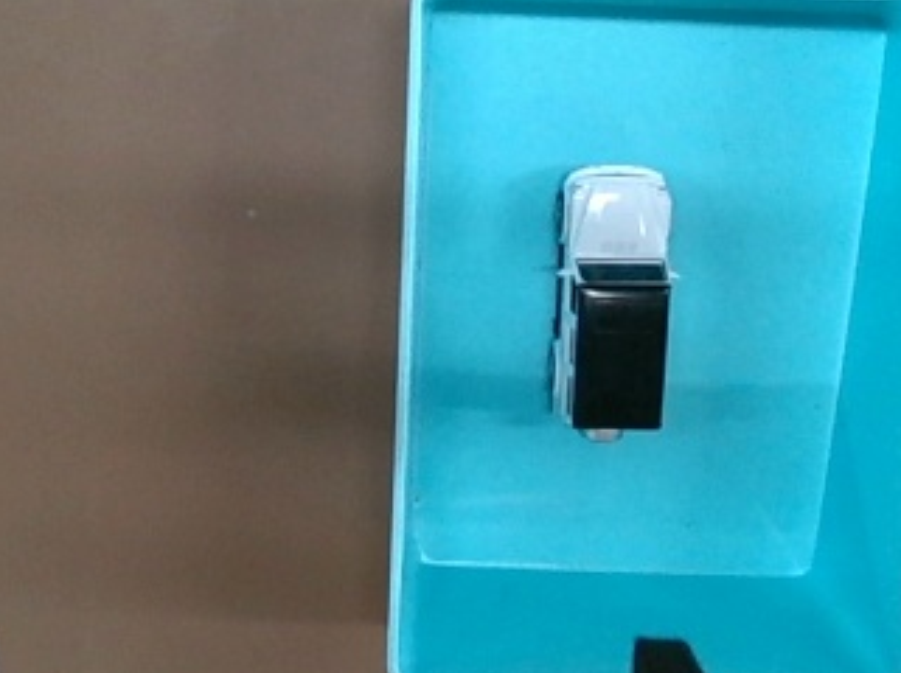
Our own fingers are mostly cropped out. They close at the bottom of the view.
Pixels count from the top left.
gripper translation to the turquoise bin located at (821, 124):
22.3 centimetres to the right; 8.8 centimetres up; 37.6 centimetres forward
